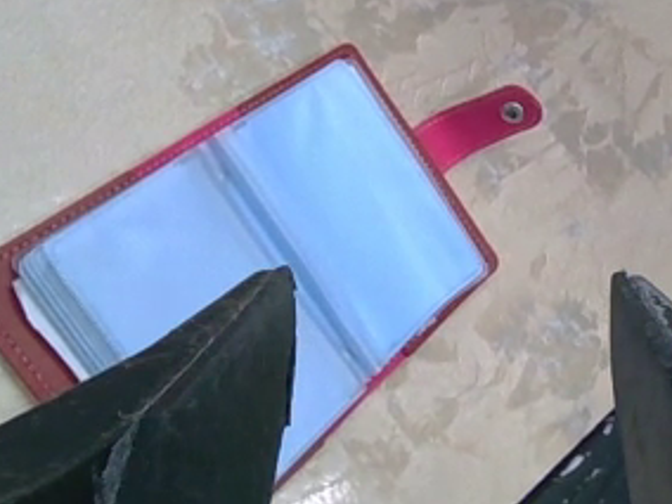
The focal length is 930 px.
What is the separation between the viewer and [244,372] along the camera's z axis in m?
0.122

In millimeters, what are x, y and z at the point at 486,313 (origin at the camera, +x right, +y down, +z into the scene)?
(58, 23, 356)

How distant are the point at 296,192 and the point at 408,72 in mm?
82

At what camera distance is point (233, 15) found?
32.6cm

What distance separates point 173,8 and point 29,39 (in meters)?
0.048

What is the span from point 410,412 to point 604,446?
94 millimetres

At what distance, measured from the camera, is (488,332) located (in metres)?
0.354

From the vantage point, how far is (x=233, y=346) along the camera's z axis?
0.117 meters

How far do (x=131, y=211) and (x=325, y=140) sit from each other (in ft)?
0.241

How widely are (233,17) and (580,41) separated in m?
0.181

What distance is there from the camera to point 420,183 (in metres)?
0.336

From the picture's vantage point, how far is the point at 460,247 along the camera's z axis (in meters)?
0.339

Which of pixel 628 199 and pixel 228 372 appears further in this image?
pixel 628 199

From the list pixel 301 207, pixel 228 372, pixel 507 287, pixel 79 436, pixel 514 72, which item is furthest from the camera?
pixel 514 72

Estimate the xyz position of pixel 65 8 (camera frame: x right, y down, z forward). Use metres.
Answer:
(-0.083, -0.076, 0.295)

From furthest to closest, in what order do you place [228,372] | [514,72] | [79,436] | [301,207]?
[514,72] > [301,207] > [228,372] > [79,436]

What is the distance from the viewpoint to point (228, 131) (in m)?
0.305

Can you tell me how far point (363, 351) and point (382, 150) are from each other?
7.1 cm

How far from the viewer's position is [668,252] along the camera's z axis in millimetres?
423

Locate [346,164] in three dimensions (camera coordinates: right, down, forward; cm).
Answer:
(0.4, -3.1, 32.4)

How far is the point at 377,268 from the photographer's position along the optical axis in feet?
1.056

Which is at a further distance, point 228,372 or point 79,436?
point 228,372

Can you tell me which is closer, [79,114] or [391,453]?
[79,114]
